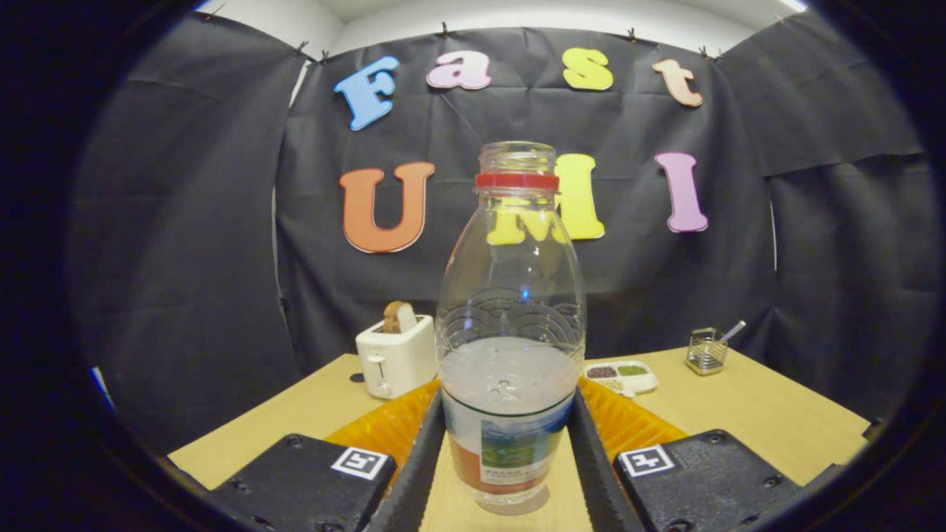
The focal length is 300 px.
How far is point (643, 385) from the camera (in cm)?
53.1
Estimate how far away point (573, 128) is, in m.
0.837
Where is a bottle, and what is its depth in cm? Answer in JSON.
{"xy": [509, 322], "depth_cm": 9.5}
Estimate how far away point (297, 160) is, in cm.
77.4
